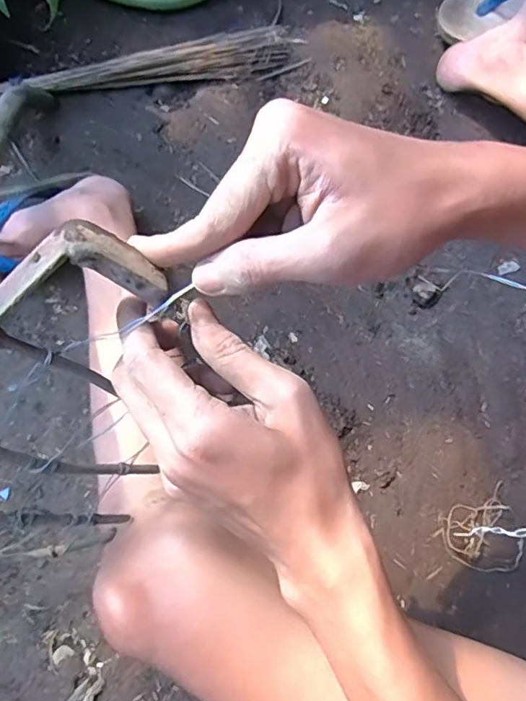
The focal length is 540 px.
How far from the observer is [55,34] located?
2.997 ft

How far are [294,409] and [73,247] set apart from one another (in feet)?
0.370

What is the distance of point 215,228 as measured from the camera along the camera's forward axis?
0.225 meters

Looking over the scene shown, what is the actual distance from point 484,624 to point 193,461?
16.94 inches

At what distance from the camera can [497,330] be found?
64.5 cm

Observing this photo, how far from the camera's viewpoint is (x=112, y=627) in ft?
1.048

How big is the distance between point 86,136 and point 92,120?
2.8 cm

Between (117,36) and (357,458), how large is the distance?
0.753 m

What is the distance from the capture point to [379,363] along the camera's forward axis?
627mm

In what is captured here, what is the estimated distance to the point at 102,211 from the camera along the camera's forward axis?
0.606 meters

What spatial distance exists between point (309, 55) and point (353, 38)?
0.253 feet

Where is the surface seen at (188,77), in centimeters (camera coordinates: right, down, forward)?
(-10.8, -39.7, 82.1)

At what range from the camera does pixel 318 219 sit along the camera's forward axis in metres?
0.218

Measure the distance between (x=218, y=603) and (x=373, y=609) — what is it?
11.9cm

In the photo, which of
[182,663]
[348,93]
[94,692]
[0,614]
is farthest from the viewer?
[348,93]

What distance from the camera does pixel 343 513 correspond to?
241 millimetres

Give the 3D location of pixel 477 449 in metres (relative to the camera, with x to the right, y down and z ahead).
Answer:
(0.233, 0.108, 0.571)

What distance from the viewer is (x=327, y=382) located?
61.8cm

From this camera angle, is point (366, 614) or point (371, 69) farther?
point (371, 69)

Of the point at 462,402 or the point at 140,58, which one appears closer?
the point at 462,402

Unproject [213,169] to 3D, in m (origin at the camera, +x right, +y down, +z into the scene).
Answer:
(-0.067, -0.243, 0.752)

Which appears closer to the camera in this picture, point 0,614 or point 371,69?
point 0,614

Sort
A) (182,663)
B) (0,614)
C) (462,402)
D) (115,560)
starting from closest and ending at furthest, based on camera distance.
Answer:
(182,663) < (115,560) < (0,614) < (462,402)
